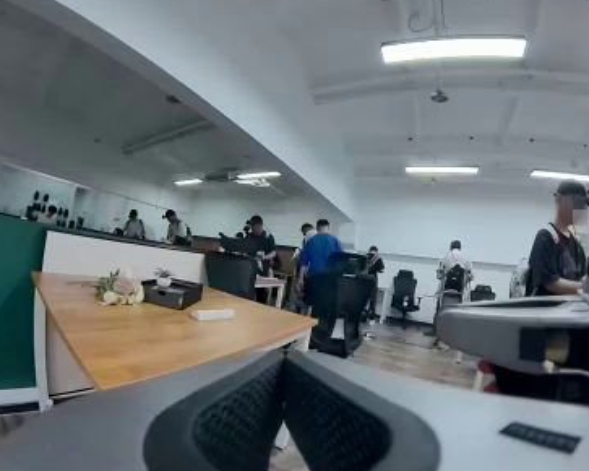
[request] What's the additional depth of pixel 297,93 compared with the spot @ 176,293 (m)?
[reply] 2.06 m
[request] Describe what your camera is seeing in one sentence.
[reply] A wide-angle view of a white-walled room with several people standing around, black office chairs, ceiling lights, and a wooden table with flowers and a black tray on it, with dark textured gripper fingers at the bottom.
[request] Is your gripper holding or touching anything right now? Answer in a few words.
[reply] No, nothing that I can see.
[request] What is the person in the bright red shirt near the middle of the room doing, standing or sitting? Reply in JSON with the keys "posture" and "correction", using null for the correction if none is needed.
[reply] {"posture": "standing", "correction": "The shirt is blue, not red."}
